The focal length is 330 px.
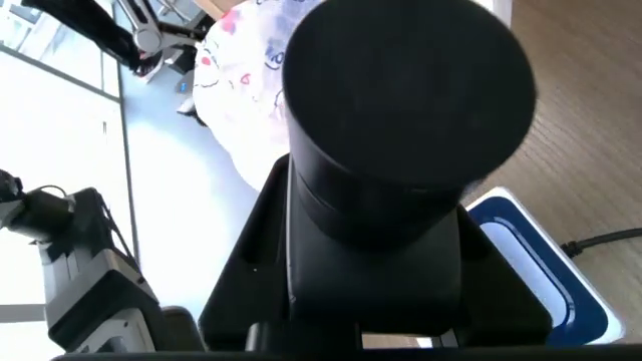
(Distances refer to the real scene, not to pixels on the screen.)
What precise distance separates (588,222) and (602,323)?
3.63 inches

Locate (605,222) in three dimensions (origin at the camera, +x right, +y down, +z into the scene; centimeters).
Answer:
(19.1, 2.9, 21.8)

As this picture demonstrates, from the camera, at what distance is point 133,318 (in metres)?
0.467

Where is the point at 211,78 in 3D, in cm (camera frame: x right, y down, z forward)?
(-12.1, -11.1, 35.8)

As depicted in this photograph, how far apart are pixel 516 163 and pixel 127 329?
518 mm

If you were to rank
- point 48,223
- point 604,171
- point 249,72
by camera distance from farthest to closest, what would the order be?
point 48,223 > point 249,72 > point 604,171

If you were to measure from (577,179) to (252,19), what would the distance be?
0.354 meters

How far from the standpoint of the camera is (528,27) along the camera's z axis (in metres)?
0.285

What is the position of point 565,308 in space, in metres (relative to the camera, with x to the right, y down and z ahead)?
(0.126, 0.066, 0.167)

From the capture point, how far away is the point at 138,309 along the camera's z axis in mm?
485

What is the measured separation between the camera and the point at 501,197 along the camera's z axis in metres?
0.197

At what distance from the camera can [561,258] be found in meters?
0.173

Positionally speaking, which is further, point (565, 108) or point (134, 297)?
point (134, 297)

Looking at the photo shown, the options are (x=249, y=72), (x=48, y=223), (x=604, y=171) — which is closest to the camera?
(x=604, y=171)

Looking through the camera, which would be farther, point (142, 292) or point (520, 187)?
point (142, 292)

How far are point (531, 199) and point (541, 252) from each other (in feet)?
0.262

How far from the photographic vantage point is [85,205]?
0.611 metres

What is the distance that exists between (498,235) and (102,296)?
557 mm

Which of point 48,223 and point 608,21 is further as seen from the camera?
point 48,223

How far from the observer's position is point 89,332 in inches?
19.38

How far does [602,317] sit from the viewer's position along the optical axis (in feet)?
0.513

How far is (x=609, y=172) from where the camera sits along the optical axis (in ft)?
0.735

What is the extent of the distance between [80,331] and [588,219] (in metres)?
0.652
